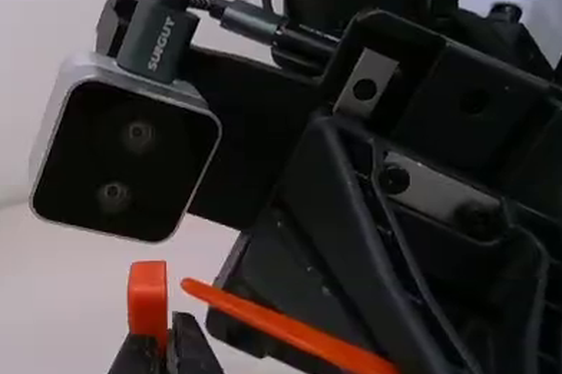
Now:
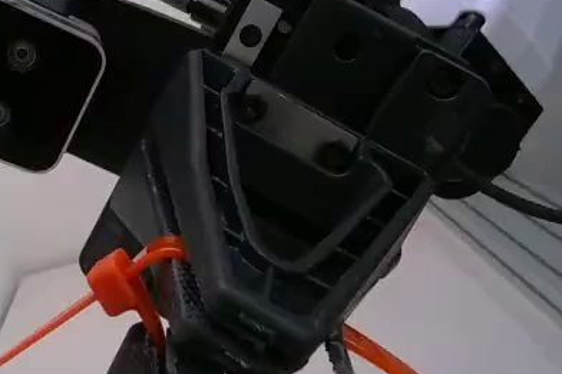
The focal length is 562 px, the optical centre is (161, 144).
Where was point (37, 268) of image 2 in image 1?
[11, 202]
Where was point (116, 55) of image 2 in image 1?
moved
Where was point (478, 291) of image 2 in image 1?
hidden
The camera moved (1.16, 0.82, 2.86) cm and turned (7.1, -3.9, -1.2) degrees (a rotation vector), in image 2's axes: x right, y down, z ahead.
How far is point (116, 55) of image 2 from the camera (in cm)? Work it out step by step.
In image 1: it moved, so can't triangulate
Depth by eye ≈ 16.1 cm
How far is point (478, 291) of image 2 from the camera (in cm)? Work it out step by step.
In image 1: hidden, so can't triangulate
Depth by eye ≈ 62.6 cm
